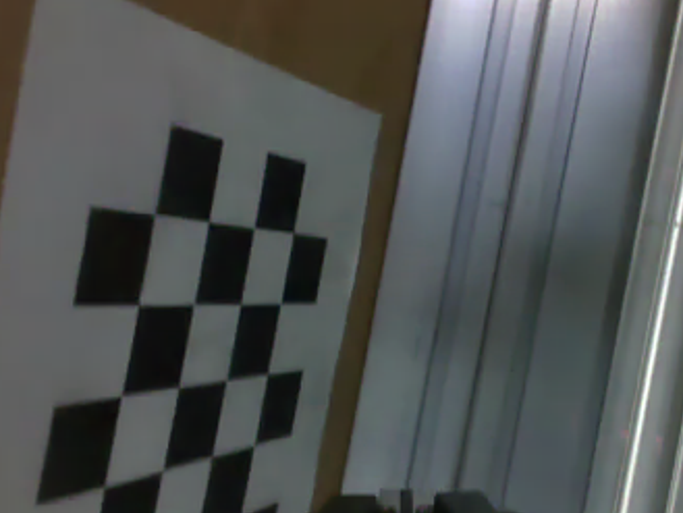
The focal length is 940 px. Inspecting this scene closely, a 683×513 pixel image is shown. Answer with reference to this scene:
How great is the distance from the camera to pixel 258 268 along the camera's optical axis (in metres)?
0.362

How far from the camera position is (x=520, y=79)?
0.443 meters

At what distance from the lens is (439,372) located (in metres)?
0.461

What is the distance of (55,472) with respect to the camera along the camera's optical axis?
287 millimetres

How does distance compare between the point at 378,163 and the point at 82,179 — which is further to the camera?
the point at 378,163

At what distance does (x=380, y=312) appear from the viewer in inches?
18.16

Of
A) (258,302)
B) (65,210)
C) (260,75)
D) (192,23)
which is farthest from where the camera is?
(258,302)

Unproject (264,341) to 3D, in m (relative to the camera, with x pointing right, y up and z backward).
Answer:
(-0.030, -0.034, -0.378)

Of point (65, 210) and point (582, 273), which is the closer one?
point (65, 210)

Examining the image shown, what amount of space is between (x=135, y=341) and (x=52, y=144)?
2.99 inches

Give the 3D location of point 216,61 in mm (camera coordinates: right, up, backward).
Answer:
(-40, 64, -311)

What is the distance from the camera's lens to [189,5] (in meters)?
0.293

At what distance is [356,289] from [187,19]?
0.179m

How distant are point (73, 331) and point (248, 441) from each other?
0.123 m

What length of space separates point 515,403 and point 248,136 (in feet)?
0.672

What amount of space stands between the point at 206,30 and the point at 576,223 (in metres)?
0.218

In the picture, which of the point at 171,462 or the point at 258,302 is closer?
the point at 171,462

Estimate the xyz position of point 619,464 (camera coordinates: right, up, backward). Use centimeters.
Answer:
(13.7, -10.2, -45.3)

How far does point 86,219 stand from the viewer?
10.82 inches

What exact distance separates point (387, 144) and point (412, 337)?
0.316 feet

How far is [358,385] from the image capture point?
464 mm

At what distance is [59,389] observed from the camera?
0.918 feet

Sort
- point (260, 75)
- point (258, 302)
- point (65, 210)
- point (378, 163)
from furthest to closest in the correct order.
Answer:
1. point (378, 163)
2. point (258, 302)
3. point (260, 75)
4. point (65, 210)
